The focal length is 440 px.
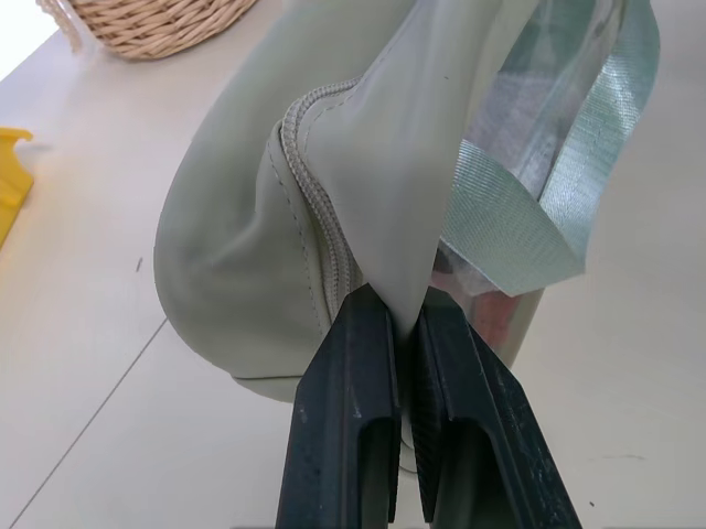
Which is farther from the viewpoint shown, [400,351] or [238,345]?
[238,345]

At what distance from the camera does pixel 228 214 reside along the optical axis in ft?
0.345

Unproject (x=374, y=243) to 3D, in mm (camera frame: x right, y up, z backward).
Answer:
(4, 4, -78)

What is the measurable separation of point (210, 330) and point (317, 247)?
0.040 m

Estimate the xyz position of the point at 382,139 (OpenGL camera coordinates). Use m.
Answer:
(0.005, 0.023, -0.077)

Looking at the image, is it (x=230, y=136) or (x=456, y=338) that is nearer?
(x=456, y=338)

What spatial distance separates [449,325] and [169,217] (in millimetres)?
77

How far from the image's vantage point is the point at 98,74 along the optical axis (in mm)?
418

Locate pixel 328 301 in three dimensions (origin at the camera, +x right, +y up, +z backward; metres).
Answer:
(-0.006, -0.008, -0.102)

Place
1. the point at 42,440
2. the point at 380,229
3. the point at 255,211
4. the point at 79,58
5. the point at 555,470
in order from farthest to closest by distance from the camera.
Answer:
the point at 79,58
the point at 42,440
the point at 255,211
the point at 380,229
the point at 555,470

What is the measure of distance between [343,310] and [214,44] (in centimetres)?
39.8

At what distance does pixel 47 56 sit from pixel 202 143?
0.497m

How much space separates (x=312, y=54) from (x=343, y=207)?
54 mm

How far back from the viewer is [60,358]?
26.1 centimetres

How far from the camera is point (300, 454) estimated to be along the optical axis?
0.057m

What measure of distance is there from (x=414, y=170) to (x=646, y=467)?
162 millimetres

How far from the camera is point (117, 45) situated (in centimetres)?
39.3

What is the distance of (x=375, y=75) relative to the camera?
0.089 metres

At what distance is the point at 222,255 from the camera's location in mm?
105

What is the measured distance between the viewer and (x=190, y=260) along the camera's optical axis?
4.22 inches

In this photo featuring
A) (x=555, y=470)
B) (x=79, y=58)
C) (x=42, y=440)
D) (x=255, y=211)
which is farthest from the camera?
(x=79, y=58)

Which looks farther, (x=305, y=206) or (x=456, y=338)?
(x=305, y=206)

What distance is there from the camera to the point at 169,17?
1.193 ft
